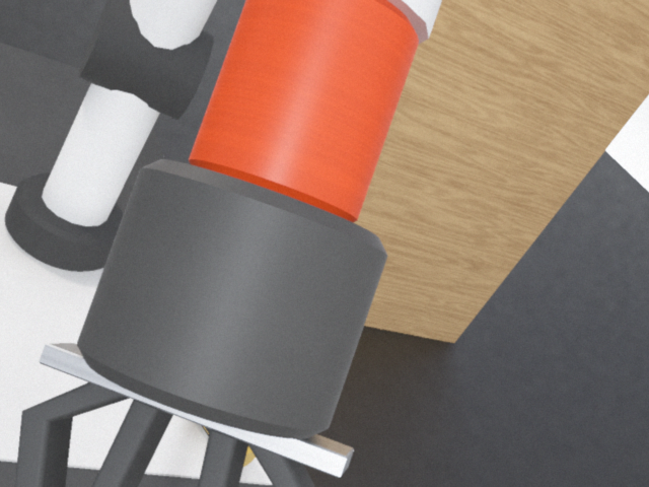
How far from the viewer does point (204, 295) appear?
0.669 feet

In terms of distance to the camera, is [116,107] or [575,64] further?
[575,64]

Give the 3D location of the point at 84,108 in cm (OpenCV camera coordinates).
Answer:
(-18.0, -10.2, 64.4)

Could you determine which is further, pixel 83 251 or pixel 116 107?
pixel 83 251

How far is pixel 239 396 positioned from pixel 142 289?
0.116ft

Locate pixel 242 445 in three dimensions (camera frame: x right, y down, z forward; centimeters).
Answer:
(-2.3, 5.6, 23.6)

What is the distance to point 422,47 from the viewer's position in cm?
171.8

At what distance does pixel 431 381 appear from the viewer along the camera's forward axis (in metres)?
2.160

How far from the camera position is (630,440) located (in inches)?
97.46

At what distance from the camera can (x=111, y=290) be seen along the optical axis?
0.217m

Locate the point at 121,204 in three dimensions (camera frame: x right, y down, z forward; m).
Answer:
(-0.192, -0.037, 0.808)

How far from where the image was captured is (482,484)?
1.917 meters

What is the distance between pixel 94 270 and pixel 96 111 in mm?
136

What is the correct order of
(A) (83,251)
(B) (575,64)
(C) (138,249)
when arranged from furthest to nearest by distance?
1. (B) (575,64)
2. (A) (83,251)
3. (C) (138,249)

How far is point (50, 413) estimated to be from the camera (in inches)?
9.26

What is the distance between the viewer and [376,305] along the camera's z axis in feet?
7.123

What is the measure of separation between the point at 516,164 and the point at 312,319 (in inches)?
74.06

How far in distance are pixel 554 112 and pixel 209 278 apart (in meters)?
1.865

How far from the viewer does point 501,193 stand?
206.8cm

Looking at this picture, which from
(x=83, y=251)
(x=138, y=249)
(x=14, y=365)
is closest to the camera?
(x=138, y=249)

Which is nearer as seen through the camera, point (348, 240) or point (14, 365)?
point (348, 240)

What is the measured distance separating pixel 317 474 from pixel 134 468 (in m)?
1.477

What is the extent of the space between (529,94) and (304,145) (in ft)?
5.805
